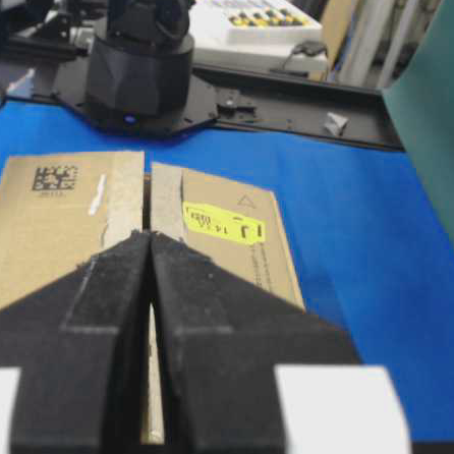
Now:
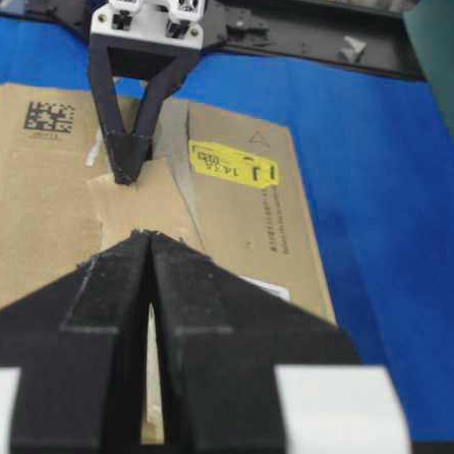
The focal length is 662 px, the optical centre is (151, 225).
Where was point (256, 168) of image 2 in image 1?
[244, 227]
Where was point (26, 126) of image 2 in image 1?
[34, 188]
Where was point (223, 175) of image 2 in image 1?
[214, 233]
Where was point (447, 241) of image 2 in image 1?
[429, 297]
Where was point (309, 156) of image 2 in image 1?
[297, 221]
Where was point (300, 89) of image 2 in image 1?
[287, 160]
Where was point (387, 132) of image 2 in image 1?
[370, 199]
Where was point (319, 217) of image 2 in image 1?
[307, 276]
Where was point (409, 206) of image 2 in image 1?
[393, 265]
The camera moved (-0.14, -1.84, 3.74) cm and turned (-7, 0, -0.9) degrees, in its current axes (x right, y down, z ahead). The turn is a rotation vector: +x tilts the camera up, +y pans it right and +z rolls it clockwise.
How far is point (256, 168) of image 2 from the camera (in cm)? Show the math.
In image 1: (244, 227)
Lens distortion: small
Corrected for the turn = (244, 227) rotated by (7, 0, 0.9) degrees = (245, 147)
Shift in y = 147 − 168 = -21 px
Pixels from centre = 147 − 225 = -78 px
Depth = (focal length × move down − pixels from centre × move ahead) / shift = (662 × (-1.84) − (-78) × 3.74) / (-21) = (-1218.08 − (-291.72)) / (-21) = -926.36 / (-21) = 44.1 cm
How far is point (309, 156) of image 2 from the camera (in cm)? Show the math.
In image 1: (297, 221)
Lens distortion: small
Corrected for the turn = (297, 221) rotated by (7, 0, 0.9) degrees = (299, 142)
Shift in y = 142 − 156 = -14 px
Pixels from centre = 142 − 225 = -83 px
Depth = (focal length × move down − pixels from centre × move ahead) / shift = (662 × (-1.84) − (-83) × 3.74) / (-14) = (-1218.08 − (-310.42)) / (-14) = -907.66 / (-14) = 64.8 cm
